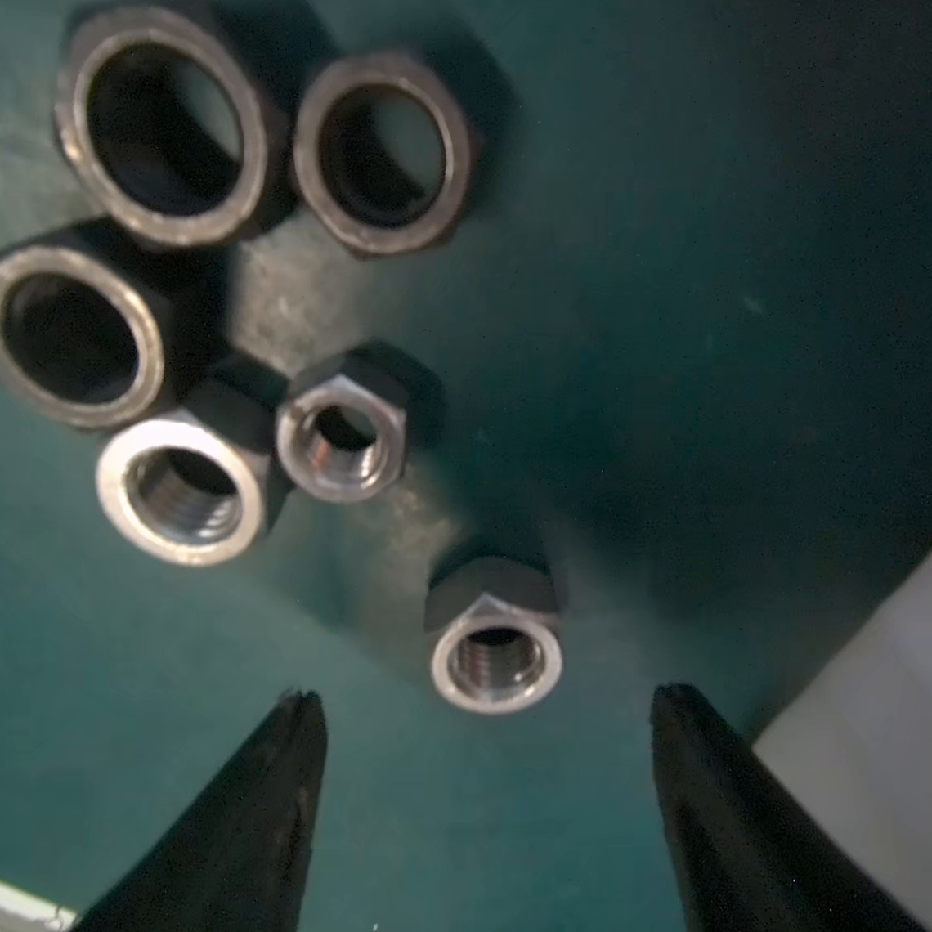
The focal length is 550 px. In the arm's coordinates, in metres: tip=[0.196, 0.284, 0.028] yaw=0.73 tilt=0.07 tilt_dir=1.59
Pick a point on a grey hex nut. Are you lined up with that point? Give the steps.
Grey hex nut: at (190, 481)
Spot straight below the gripper: (473, 709)
Offset right in the image ≈ -0.046 m
Offset up in the image ≈ 0.041 m
Image right, in the arm's axes = (cos(yaw), sin(yaw)) = (cos(0.73), sin(0.73)) = (0.745, 0.667)
Image up, in the arm's axes = (-sin(yaw), cos(yaw)) = (-0.667, 0.745)
Move = offset right × image right + offset up × image up = -0.046 × (0.745, 0.667) + 0.041 × (-0.667, 0.745) = (-0.062, 0.000) m
New position = tip + move = (0.196, 0.284) + (-0.062, 0.000) = (0.134, 0.284) m
Distance to move = √((-0.062)² + 0.000²) = 0.062 m
Lined up (within 0.02 m)? 0.062 ≥ 0.02, so no
